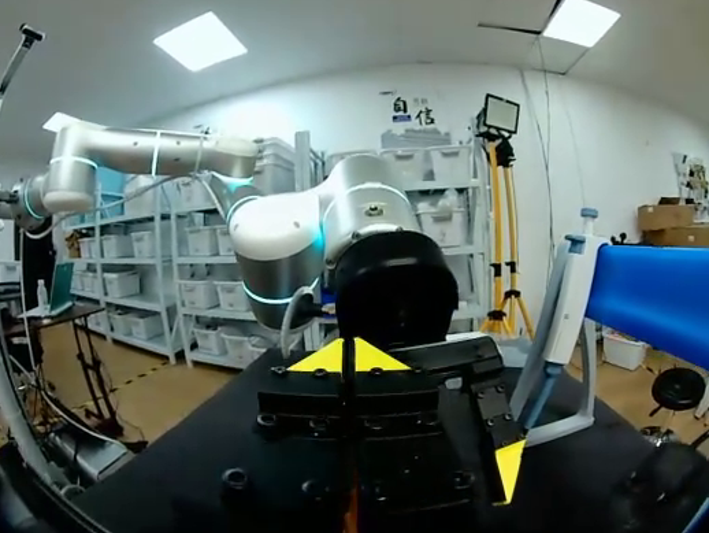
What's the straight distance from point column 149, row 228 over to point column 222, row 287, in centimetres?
157.3
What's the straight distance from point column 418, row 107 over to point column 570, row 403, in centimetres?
245.0
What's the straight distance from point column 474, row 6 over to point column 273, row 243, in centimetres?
223.3
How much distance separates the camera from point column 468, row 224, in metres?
2.125
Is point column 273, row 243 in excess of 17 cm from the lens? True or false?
true
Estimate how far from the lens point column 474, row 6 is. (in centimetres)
126.6
